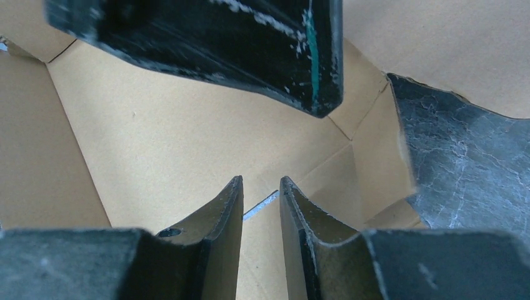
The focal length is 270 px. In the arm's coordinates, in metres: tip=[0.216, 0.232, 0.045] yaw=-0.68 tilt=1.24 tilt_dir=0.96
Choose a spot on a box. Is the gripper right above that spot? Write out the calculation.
Box: at (153, 135)
Going straight down, the gripper lands at: (272, 193)
Error right in the picture ≈ -0.098 m
Error up in the picture ≈ 0.052 m
Picture right, in the arm's axes = (cos(yaw), sin(yaw)) = (cos(-0.68), sin(-0.68)) = (0.778, -0.629)
Picture up, in the arm's axes = (-sin(yaw), cos(yaw)) = (0.629, 0.778)
Move = error right * picture right + error up * picture up = -0.098 * (0.778, -0.629) + 0.052 * (0.629, 0.778) = (-0.044, 0.102) m
New position = tip + move = (0.216, 0.232) + (-0.044, 0.102) = (0.172, 0.334) m
Distance to move = sqrt((-0.044)^2 + 0.102^2) = 0.111 m
Lined up (within 0.02 m)? 0.111 >= 0.02, so no
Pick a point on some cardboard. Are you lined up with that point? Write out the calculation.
Cardboard: at (49, 194)
Going straight down, the gripper lands at: (272, 193)
Error right in the picture ≈ -0.157 m
Error up in the picture ≈ 0.000 m
Picture right, in the arm's axes = (cos(yaw), sin(yaw)) = (cos(-0.68), sin(-0.68)) = (0.778, -0.629)
Picture up, in the arm's axes = (-sin(yaw), cos(yaw)) = (0.629, 0.778)
Move = error right * picture right + error up * picture up = -0.157 * (0.778, -0.629) + 0.000 * (0.629, 0.778) = (-0.122, 0.099) m
New position = tip + move = (0.216, 0.232) + (-0.122, 0.099) = (0.094, 0.331) m
Distance to move = sqrt((-0.122)^2 + 0.099^2) = 0.157 m
Lined up (within 0.02 m)? 0.157 >= 0.02, so no
